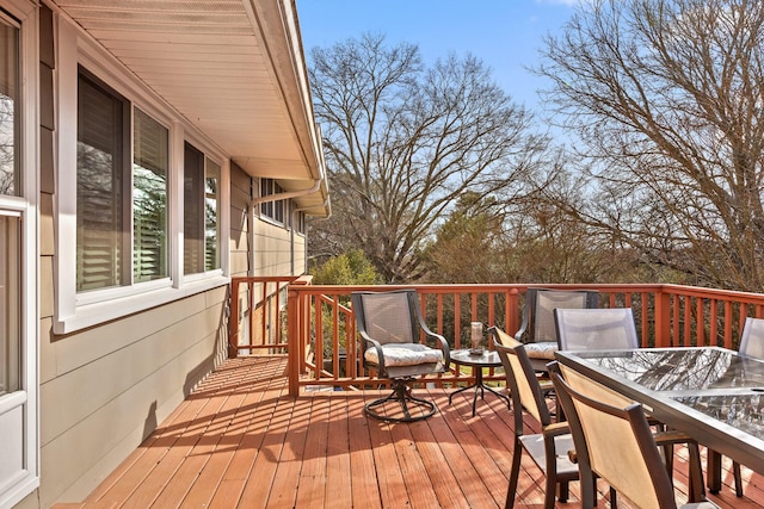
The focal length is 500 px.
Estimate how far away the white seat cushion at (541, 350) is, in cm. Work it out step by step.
Endpoints: (524, 349), (558, 349)
Real size ≈ 26.2 cm
Size in the image = 558 − 524 = 34 px
Depth = focal length × real size ÷ size in the image = 500 × 26.2 ÷ 34 = 385.3 cm
